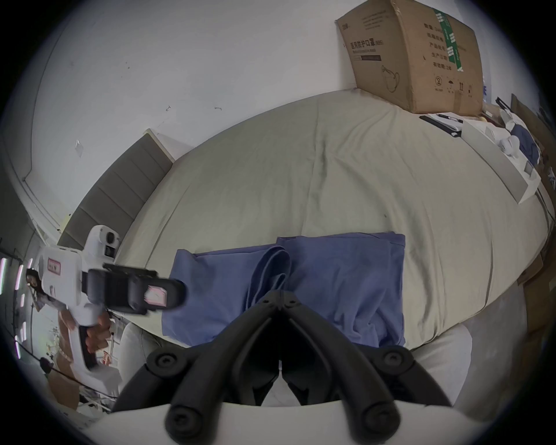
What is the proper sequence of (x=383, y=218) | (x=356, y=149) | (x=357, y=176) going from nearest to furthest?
1. (x=383, y=218)
2. (x=357, y=176)
3. (x=356, y=149)

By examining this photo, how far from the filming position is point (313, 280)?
0.198 meters

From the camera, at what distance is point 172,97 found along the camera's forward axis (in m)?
0.772

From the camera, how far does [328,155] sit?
1.188 feet

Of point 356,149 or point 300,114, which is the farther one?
point 300,114

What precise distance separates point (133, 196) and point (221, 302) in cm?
102.4

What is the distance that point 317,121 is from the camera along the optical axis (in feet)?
1.698

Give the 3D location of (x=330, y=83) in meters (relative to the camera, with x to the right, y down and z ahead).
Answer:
(0.336, -0.883, 0.761)

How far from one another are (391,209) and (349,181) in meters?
0.098

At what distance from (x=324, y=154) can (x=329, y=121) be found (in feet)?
0.747

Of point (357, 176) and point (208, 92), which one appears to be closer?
point (357, 176)

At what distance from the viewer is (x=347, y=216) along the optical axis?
25.0 centimetres

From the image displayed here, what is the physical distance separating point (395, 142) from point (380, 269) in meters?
0.341

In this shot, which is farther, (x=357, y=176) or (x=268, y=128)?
(x=268, y=128)

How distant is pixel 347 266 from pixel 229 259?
0.621 feet

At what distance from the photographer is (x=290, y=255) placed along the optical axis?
0.776ft

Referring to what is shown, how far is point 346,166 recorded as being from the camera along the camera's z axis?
316 mm

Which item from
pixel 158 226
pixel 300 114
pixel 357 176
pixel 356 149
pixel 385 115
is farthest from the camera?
pixel 300 114

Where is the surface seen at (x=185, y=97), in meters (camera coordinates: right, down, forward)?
(-0.632, -0.858, 0.790)

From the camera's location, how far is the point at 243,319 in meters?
0.070

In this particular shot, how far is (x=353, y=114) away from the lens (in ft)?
1.546

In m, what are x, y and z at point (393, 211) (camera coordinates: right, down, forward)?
(0.186, -0.018, 0.222)

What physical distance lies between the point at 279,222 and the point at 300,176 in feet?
0.420
